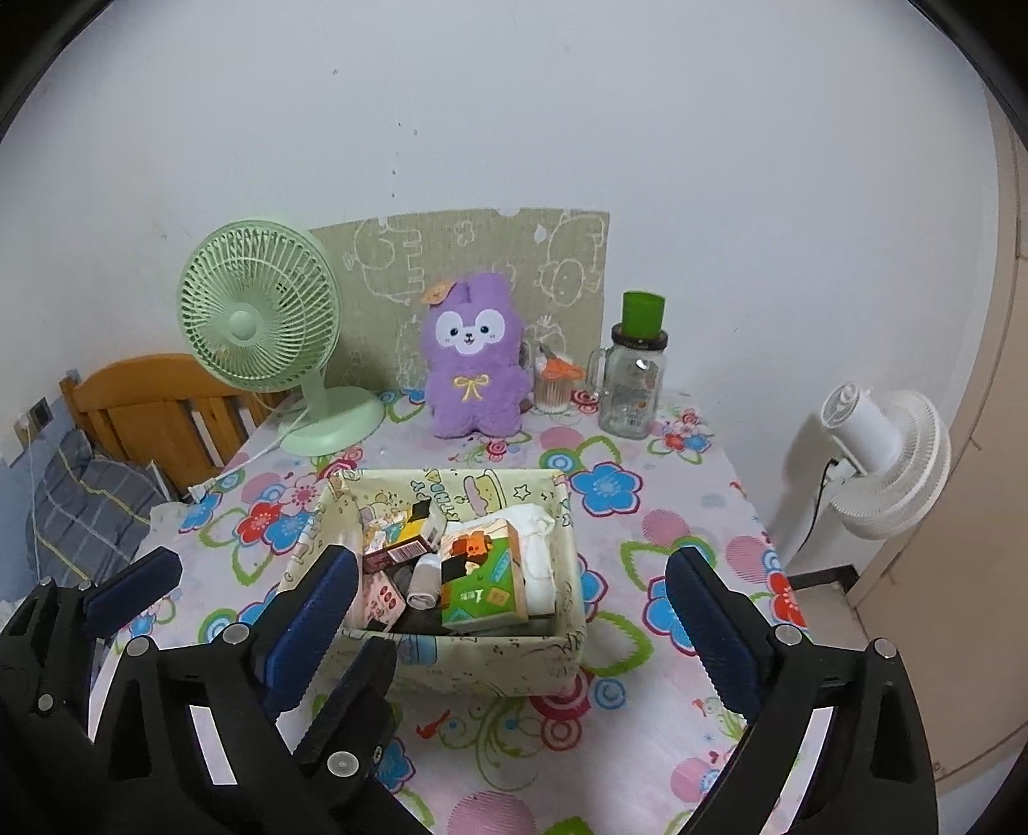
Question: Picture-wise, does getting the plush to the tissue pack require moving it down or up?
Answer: Down

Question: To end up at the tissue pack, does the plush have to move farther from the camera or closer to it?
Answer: Closer

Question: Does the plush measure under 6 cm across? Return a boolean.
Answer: False

